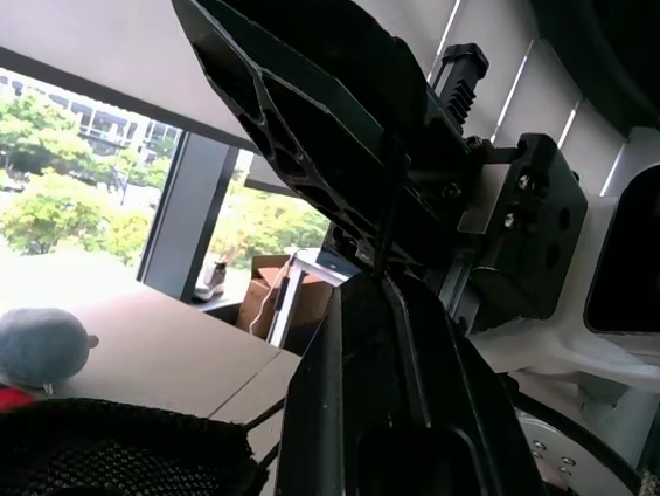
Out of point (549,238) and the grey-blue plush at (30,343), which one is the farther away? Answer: grey-blue plush at (30,343)
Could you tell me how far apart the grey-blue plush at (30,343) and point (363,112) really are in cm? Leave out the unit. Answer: 39.6
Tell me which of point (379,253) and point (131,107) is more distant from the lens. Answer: point (131,107)
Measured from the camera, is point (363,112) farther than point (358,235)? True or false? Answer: false
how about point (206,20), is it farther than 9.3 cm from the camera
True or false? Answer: false
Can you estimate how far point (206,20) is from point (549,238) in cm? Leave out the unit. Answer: 9.1
